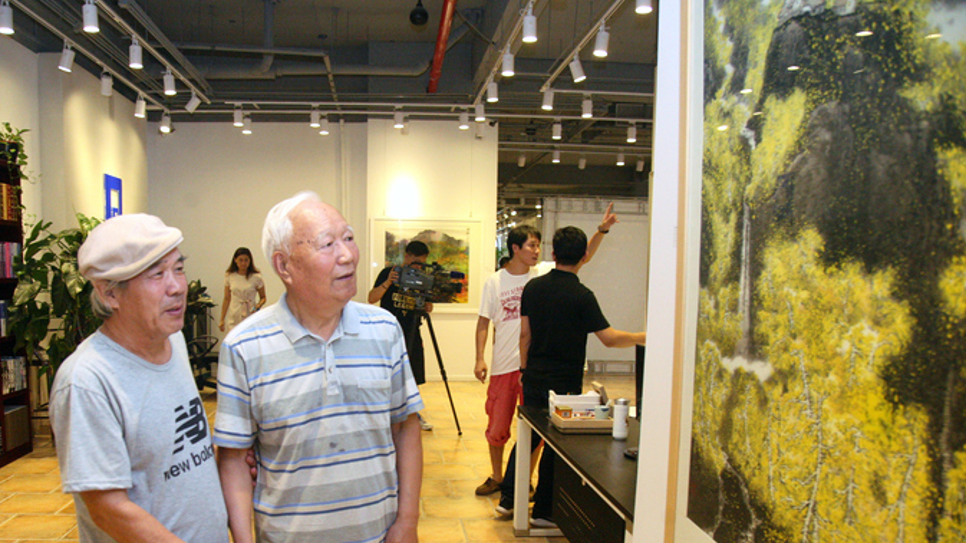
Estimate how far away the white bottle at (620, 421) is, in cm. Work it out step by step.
Endpoints: (621, 398), (619, 440)
Actual size ≈ 20.1 cm
Size in pixels = sqrt((621 - 619)^2 + (440 - 398)^2) = 42 px
Focal length ≈ 680 px
Depth = focal length * actual size / size in pixels = 680 * 20.1 / 42 = 325.4 cm
